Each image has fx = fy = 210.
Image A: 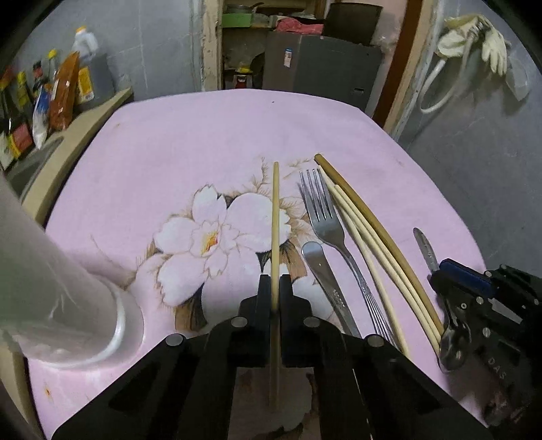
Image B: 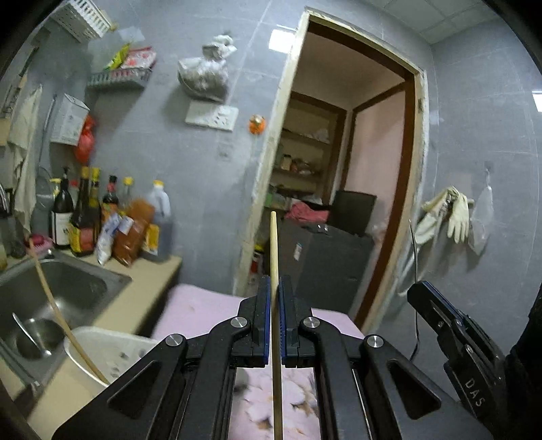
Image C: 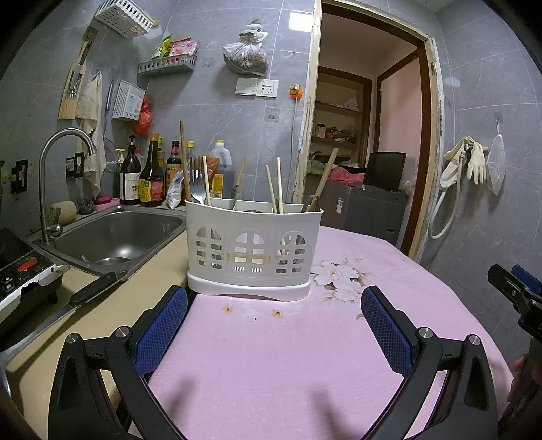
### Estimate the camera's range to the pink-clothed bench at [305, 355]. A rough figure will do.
about 19 centimeters

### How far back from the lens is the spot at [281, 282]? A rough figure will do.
about 28 centimeters

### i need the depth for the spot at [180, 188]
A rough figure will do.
about 67 centimeters

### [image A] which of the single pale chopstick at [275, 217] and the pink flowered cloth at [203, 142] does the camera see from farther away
the pink flowered cloth

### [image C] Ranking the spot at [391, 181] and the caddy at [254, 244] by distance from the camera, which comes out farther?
the spot at [391, 181]

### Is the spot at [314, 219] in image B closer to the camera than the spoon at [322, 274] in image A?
no

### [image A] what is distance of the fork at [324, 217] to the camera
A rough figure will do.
about 16 centimeters

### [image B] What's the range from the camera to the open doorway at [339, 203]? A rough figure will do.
about 160 centimeters

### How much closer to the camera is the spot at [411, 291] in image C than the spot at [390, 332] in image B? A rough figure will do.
58 centimeters

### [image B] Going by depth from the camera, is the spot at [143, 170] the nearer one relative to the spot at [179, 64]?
no

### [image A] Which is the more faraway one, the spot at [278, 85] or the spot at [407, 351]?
the spot at [278, 85]

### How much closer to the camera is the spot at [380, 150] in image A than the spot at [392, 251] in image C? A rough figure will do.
28 centimeters

